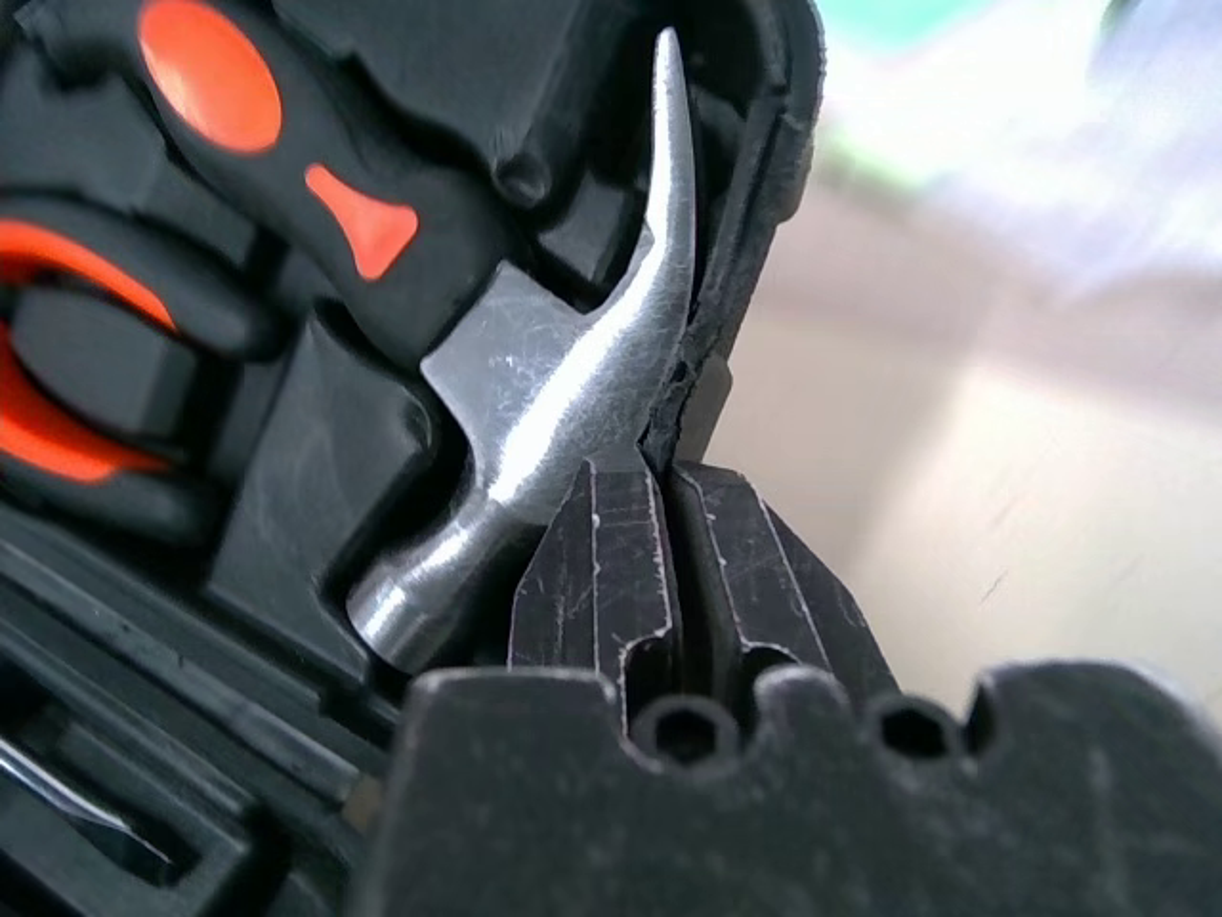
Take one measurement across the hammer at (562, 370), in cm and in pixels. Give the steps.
Physical size ≈ 3.1 cm
Edge pixels: (474, 307), (643, 428)
Size in pixels = √((643 - 474)² + (428 - 307)²) = 208 px
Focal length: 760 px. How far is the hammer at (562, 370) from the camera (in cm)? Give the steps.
Depth = focal length · physical size / size in pixels = 760 · 3.1 / 208 = 11.3 cm
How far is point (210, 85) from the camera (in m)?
0.12
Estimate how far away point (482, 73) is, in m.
0.11
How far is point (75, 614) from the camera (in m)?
0.13
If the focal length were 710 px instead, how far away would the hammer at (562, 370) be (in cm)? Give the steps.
Depth = focal length · physical size / size in pixels = 710 · 3.1 / 208 = 10.6 cm
